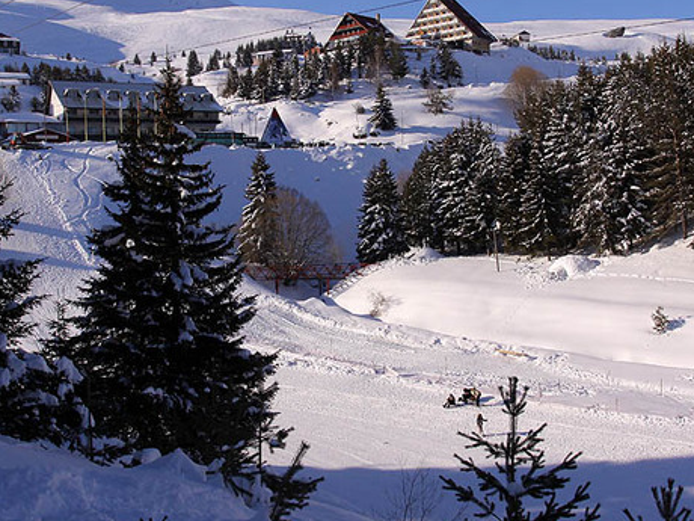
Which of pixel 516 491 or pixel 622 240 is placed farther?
pixel 622 240

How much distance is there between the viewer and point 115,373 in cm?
1331

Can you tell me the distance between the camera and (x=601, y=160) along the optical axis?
1476 inches

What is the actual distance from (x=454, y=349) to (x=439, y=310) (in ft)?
21.6

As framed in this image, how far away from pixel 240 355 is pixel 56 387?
206 inches

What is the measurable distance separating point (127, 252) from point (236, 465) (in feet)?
25.3

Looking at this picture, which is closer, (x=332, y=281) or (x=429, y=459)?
(x=429, y=459)

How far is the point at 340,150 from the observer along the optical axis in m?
71.0

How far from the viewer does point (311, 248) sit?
48.5m

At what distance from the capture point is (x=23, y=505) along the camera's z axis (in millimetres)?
5082

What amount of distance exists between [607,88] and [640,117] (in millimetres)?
4577

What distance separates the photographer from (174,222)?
549 inches

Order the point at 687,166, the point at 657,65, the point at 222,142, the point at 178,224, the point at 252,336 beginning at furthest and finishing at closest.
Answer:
the point at 222,142
the point at 657,65
the point at 687,166
the point at 252,336
the point at 178,224

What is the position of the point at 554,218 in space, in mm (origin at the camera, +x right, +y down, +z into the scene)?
(13764, -2803, 41315)

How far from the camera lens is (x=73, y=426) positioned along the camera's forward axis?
9.29 m

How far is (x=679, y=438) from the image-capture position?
17582 millimetres

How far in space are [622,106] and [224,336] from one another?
33726 millimetres

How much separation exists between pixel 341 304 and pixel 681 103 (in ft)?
82.9

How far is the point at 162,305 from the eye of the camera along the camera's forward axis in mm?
13698

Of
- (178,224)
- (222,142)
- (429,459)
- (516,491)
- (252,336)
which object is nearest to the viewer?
(516,491)

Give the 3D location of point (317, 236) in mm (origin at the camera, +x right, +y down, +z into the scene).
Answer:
(-2147, -1885, 48674)

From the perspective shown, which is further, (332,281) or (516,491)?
(332,281)

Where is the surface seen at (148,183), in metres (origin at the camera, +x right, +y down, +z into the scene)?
(-4.27, -1.69, 14.14)
